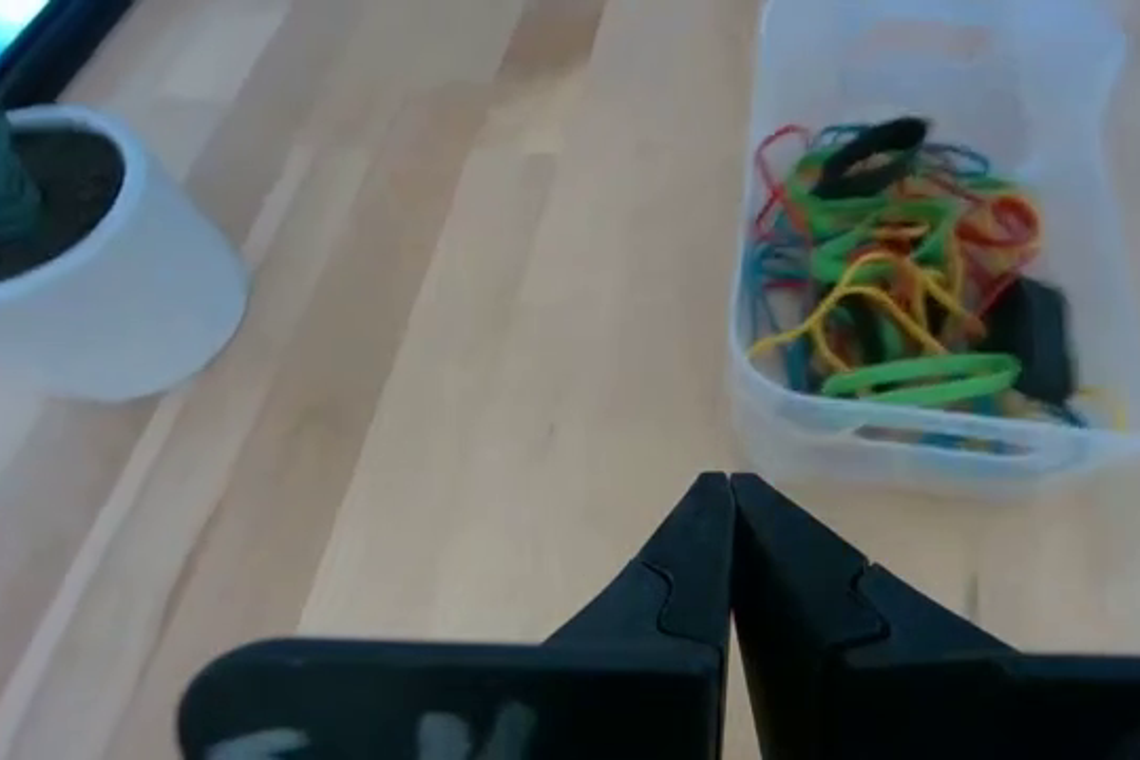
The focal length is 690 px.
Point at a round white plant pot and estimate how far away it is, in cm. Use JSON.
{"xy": [117, 317], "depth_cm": 25.2}
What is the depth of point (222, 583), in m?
0.250
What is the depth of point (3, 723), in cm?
22.9
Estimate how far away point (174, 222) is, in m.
0.262
